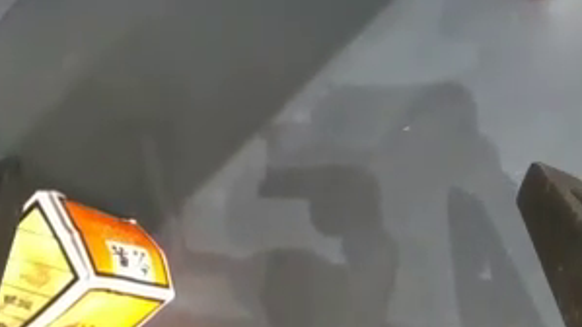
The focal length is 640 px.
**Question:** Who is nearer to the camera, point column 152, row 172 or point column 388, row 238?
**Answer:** point column 388, row 238

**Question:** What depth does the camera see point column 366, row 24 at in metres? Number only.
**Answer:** 0.221

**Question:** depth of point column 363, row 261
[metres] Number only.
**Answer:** 0.196

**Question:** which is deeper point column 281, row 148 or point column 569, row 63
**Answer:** point column 281, row 148

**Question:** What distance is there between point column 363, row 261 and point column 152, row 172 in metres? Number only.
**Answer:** 0.089

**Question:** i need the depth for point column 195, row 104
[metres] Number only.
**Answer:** 0.238

